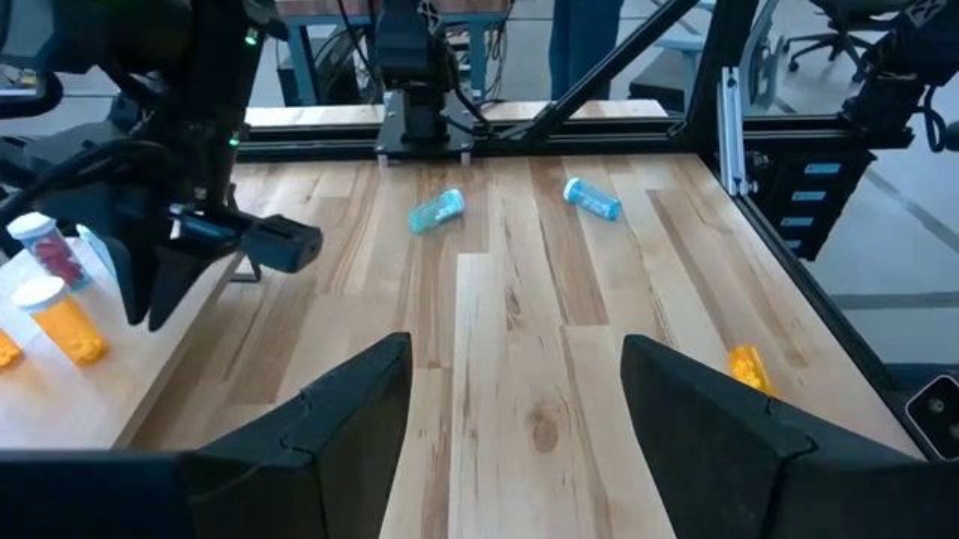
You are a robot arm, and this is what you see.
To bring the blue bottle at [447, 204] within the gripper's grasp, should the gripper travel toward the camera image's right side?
no
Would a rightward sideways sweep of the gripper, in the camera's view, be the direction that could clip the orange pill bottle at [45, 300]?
no
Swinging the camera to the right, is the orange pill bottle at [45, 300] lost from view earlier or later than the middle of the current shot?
earlier
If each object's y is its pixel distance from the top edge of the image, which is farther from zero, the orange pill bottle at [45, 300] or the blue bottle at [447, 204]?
the orange pill bottle
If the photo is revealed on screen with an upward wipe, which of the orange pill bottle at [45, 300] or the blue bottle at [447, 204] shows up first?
the orange pill bottle
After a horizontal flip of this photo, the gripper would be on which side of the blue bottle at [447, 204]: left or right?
left
